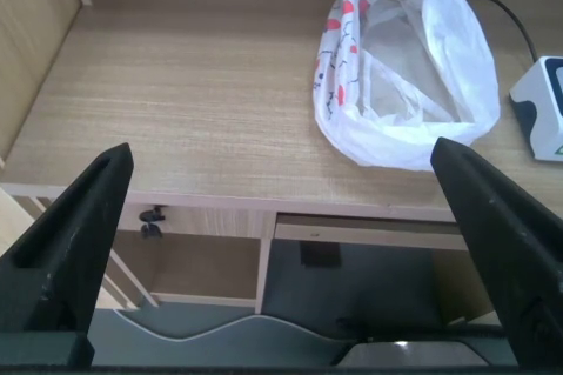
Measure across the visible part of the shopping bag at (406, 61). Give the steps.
Actual span ≈ 20.6 cm
Opposite edges: (316, 61), (494, 61)
Span in the image = 494 − 316 = 178 px
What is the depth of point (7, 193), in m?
0.446
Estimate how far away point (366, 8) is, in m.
0.576
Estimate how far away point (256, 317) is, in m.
1.038
